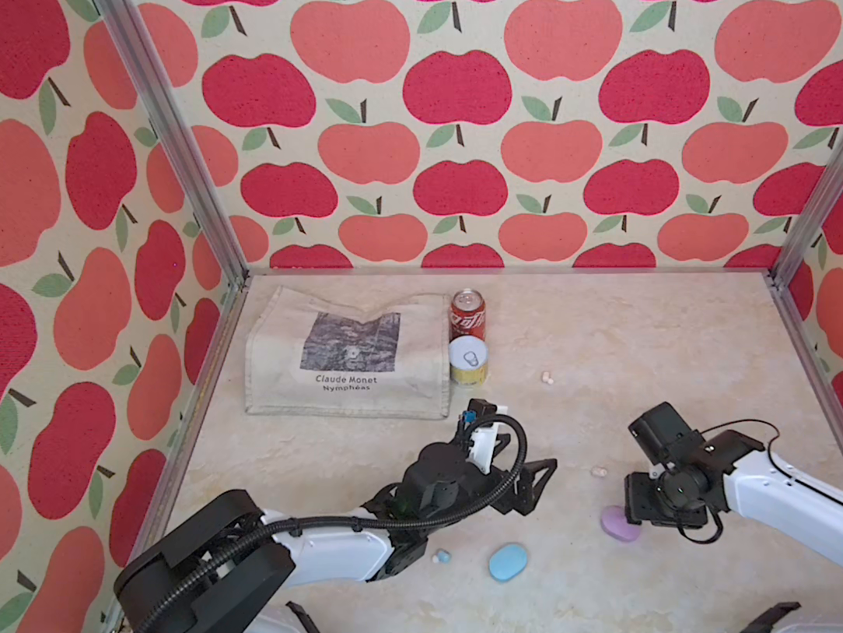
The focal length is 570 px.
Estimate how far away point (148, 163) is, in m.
0.96
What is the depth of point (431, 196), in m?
1.15
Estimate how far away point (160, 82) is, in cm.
95.0
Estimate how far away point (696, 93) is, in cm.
99.2
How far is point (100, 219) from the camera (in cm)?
83.9
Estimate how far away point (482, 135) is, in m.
1.04
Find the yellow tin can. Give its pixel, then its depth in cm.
(467, 355), 102.4 cm
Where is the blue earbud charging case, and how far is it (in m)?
(508, 560), 0.836 m
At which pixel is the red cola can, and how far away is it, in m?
(469, 307), 1.043 m
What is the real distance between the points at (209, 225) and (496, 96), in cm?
63.1
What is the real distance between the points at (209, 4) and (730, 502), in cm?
99.8
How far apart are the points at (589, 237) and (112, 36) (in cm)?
90.6
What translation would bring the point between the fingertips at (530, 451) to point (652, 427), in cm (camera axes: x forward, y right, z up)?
-11.7, 14.2, 5.6
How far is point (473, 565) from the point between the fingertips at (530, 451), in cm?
19.4
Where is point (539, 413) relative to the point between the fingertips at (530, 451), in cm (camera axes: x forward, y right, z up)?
19.3, 3.3, 2.6
